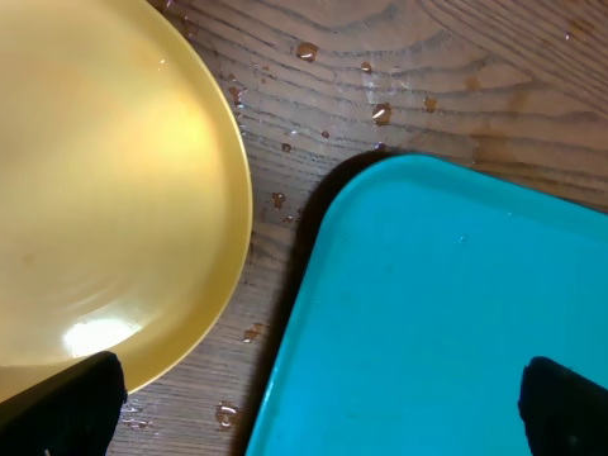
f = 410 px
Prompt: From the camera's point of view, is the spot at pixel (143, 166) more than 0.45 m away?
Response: No

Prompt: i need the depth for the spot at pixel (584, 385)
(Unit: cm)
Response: The camera is 7.4 cm from the spot at pixel (584, 385).

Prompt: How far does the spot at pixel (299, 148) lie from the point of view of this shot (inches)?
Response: I'd estimate 8.0 in.

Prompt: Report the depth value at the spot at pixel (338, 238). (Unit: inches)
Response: The spot at pixel (338, 238) sits about 8.6 in away.

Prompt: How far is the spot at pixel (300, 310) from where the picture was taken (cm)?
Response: That's 22.2 cm.

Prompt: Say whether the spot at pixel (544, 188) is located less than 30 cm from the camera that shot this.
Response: Yes

